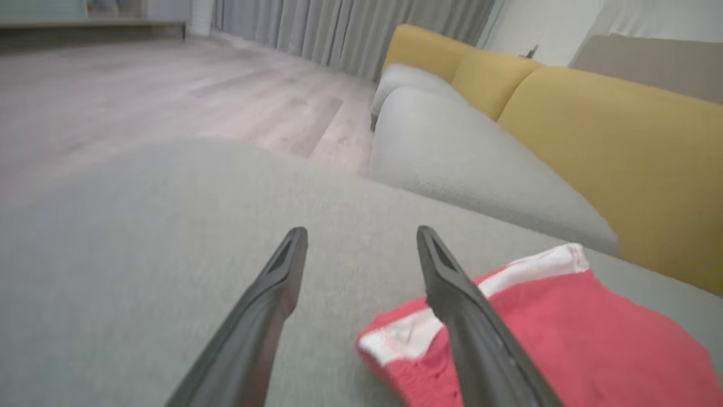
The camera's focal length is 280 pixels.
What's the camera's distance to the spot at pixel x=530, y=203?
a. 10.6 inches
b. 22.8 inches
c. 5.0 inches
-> b
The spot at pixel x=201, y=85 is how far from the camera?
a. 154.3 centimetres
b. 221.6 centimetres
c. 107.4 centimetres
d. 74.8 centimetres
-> a
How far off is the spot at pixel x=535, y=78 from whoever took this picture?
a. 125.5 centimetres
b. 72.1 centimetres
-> a
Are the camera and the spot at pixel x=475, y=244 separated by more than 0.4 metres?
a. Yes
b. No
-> b
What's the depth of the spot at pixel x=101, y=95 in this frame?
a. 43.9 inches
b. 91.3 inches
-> a
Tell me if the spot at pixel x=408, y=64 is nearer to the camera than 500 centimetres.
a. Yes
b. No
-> a
